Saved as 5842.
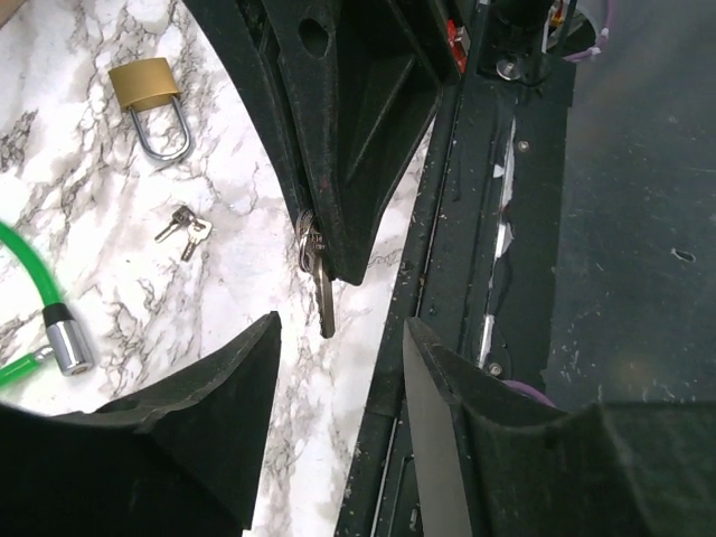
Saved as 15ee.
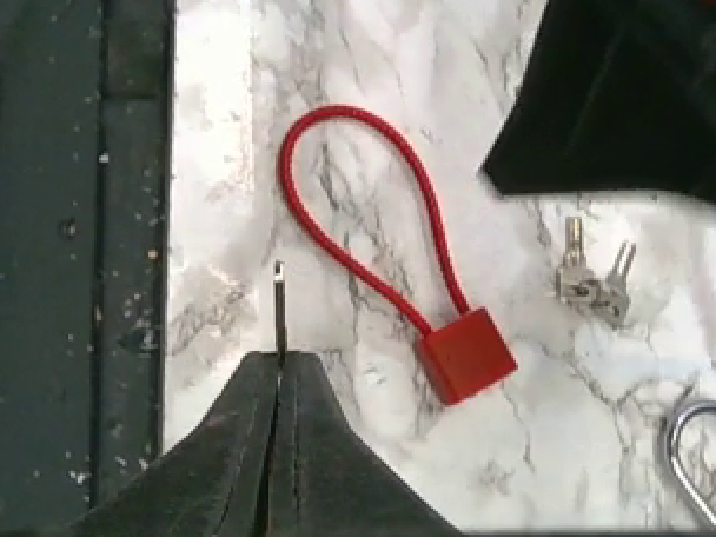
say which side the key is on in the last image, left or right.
right
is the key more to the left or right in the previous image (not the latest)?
left
